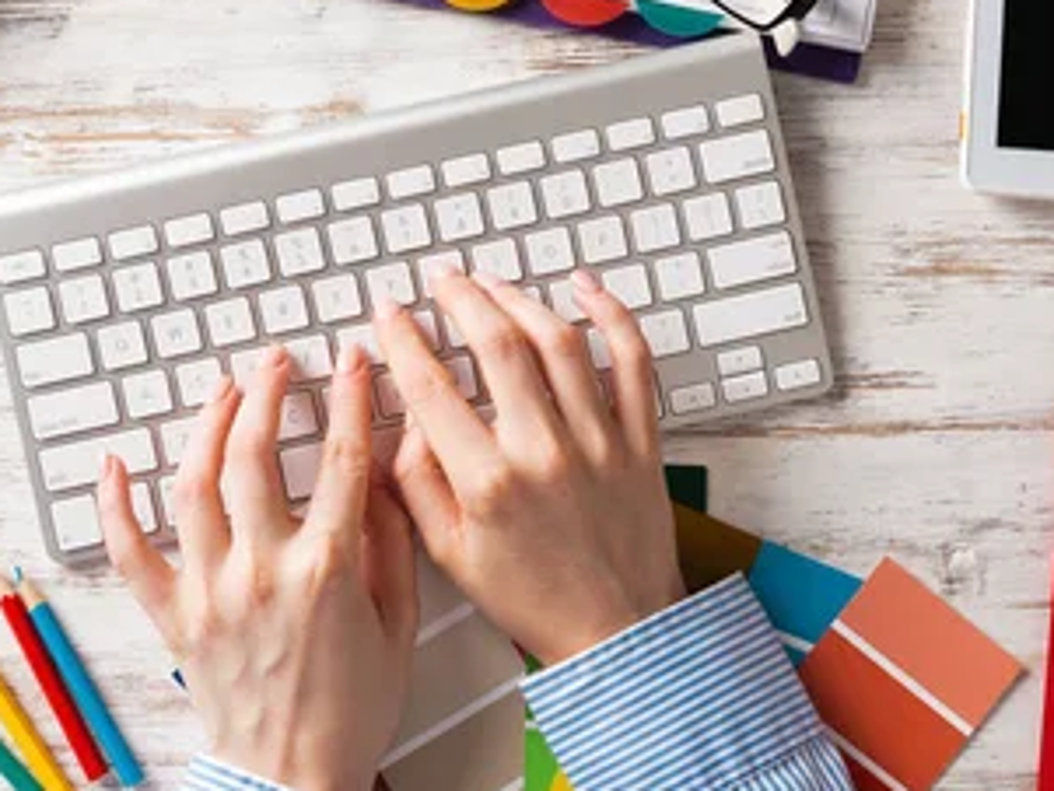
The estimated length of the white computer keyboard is 27.9 cm.
